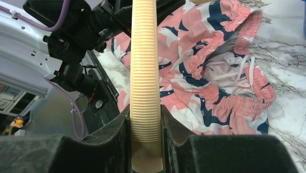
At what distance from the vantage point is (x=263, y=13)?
13.69 inches

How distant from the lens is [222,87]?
0.31 m

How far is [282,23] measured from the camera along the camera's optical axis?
1.040 ft

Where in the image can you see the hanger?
[145, 54]

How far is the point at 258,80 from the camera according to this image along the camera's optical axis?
0.28 metres

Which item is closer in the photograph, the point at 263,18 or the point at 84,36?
the point at 84,36

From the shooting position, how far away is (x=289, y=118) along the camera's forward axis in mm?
252

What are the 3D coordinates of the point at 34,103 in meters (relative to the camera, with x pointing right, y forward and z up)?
(-0.602, 0.777, -0.079)

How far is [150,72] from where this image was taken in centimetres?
10.4

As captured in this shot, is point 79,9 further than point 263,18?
No

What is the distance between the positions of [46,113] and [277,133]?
0.78m

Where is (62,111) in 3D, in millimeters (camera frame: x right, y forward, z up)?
(-357, 606, -92)

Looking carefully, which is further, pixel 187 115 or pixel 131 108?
pixel 187 115

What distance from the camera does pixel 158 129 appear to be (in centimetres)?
10.3

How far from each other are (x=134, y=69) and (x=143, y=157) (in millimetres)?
59

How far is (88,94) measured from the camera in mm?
535

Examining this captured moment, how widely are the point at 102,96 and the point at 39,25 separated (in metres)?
0.28

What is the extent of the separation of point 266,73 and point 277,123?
97 millimetres
